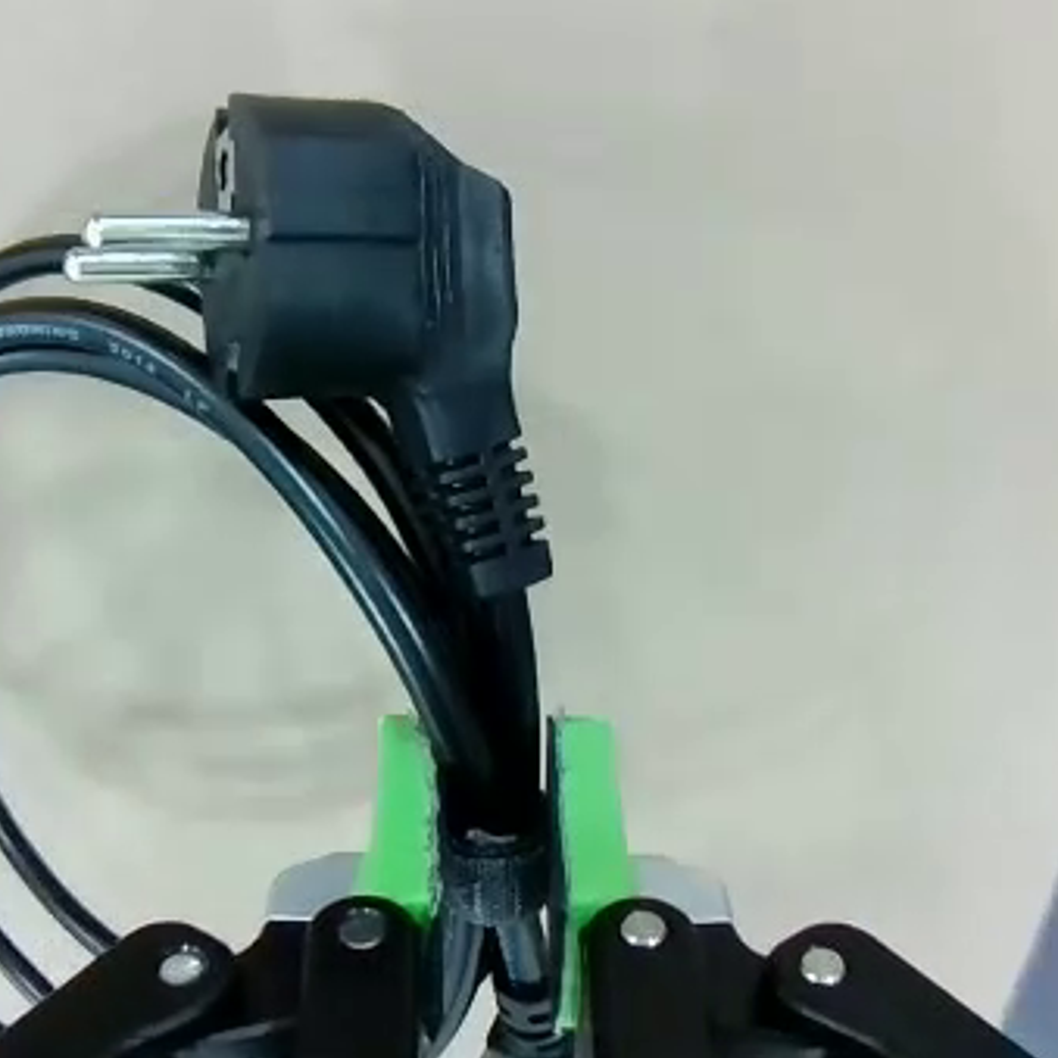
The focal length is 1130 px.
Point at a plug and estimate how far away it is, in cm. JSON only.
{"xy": [344, 254], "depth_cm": 13.1}
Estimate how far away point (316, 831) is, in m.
0.25
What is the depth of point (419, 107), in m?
0.20
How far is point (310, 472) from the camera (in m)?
0.15
